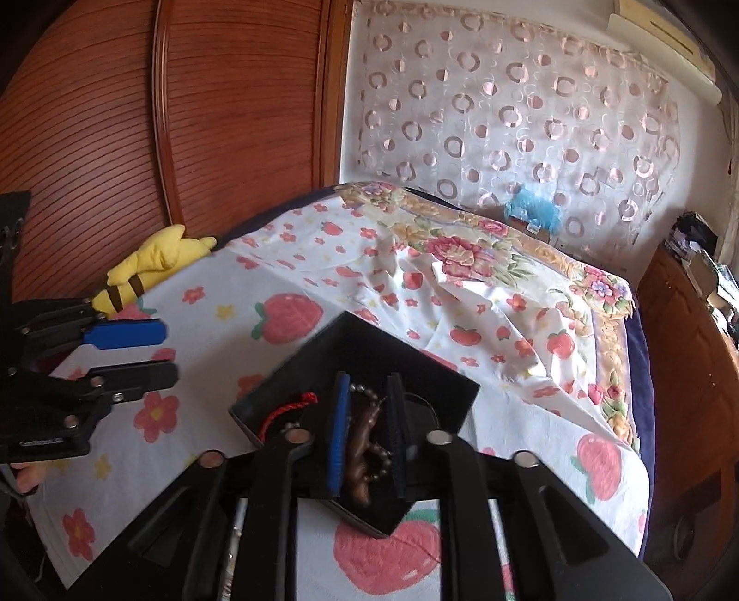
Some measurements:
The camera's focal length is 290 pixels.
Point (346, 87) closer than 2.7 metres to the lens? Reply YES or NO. YES
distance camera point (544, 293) Approximately 83.6 centimetres.
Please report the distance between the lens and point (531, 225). The camera is 146.2 centimetres from point (531, 225).
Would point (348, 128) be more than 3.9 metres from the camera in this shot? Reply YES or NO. NO
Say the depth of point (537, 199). I'd say 149.5 centimetres.
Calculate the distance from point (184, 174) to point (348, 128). That's roughly 161.3 centimetres.
